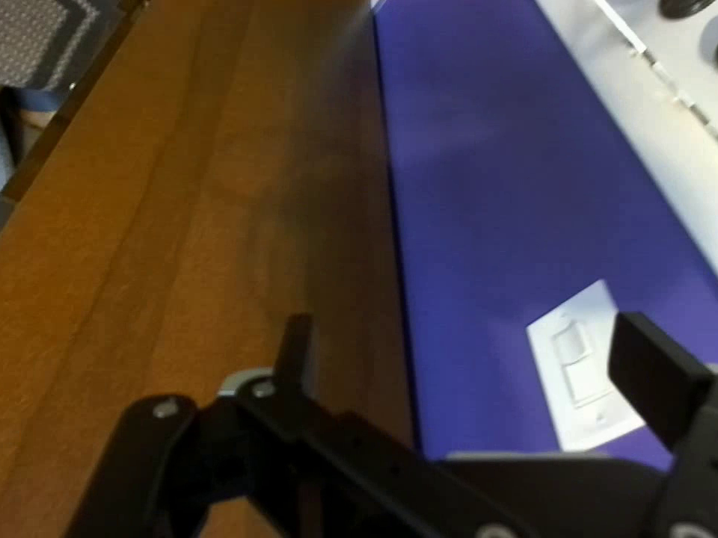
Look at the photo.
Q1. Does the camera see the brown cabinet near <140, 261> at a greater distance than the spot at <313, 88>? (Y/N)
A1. N

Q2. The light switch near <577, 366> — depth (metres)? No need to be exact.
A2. Maybe 0.42 metres.

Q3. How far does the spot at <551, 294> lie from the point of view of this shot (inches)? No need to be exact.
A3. Close to 19 inches.

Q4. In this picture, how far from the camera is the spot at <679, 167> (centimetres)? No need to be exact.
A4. Roughly 41 centimetres from the viewpoint.

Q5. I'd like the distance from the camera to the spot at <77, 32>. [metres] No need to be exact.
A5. It's about 1.38 metres away.

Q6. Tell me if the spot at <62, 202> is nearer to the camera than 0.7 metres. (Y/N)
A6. Y

